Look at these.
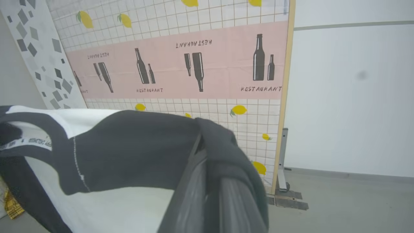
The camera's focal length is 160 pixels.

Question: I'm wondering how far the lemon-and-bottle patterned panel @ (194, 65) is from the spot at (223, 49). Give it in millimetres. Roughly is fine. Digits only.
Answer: 160

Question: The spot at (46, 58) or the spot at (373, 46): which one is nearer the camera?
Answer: spot at (373, 46)

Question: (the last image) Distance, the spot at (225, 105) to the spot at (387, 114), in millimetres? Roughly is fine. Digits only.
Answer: 802

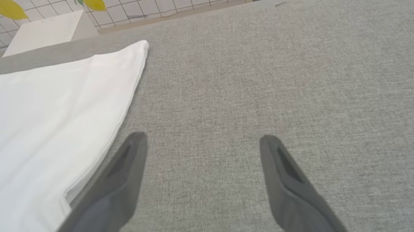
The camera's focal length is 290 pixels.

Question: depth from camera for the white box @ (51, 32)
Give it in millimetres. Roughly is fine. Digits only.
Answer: 783

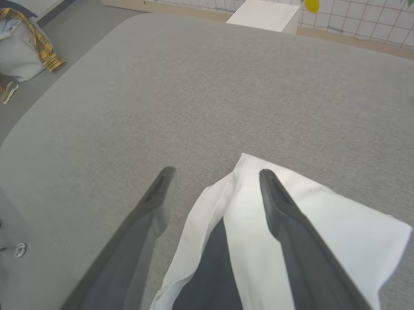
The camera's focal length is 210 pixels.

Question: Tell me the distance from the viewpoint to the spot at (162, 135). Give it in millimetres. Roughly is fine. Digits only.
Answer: 313

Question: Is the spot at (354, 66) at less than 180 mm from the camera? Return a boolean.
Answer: False

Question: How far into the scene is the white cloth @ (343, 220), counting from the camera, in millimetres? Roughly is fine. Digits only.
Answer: 185

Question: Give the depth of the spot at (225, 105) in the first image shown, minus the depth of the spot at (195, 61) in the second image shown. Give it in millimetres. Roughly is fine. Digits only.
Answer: 556

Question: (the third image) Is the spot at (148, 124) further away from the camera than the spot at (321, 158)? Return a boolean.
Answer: True

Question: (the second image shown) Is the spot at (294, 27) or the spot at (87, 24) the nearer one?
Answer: spot at (294, 27)

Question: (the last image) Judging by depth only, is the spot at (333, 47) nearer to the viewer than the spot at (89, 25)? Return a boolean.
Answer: True

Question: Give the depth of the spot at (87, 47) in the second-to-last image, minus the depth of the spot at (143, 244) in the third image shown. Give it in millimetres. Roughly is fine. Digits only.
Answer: 246

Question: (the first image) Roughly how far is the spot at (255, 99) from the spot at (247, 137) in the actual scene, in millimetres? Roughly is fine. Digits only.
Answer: 212

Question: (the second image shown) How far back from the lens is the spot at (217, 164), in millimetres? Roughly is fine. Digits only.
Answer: 181

